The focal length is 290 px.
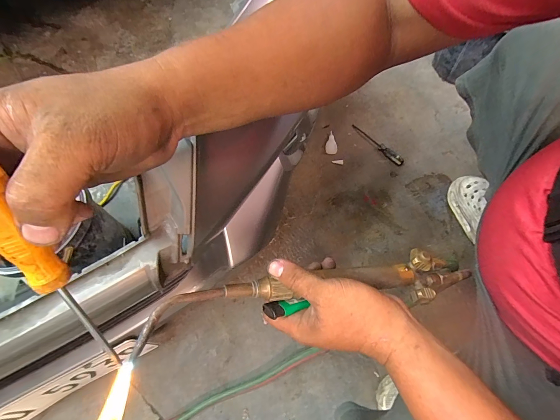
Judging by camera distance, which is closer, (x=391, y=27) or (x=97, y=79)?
(x=97, y=79)

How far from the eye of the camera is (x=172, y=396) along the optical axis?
25.90 inches

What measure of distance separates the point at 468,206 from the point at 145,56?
4.040 feet

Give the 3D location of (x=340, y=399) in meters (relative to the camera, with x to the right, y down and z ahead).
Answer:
(0.132, 0.412, 0.630)

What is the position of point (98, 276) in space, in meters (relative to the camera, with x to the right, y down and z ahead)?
(-0.219, 0.081, 0.350)

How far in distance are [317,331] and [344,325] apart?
26mm

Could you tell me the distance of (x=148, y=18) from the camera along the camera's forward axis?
1.209 metres

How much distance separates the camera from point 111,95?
15.8 centimetres

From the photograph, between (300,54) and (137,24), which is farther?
(137,24)

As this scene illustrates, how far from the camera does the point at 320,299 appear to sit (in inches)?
10.10

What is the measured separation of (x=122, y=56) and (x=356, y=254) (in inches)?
45.56

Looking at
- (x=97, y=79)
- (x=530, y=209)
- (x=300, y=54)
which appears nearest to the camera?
(x=97, y=79)

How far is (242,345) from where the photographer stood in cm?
68.8

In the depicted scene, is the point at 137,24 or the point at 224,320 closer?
the point at 224,320

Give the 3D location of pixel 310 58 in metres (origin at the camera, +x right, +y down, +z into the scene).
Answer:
(0.026, -0.130, 0.249)

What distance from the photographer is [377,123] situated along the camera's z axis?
3.028ft

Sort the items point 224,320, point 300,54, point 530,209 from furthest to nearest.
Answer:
point 224,320 > point 530,209 > point 300,54

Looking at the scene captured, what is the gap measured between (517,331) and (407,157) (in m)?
0.621

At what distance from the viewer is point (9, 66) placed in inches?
45.07

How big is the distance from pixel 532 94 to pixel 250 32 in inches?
18.34

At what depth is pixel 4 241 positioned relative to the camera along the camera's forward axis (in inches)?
5.84

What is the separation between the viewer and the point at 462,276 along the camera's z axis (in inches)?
15.66

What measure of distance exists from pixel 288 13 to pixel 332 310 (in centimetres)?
25.5
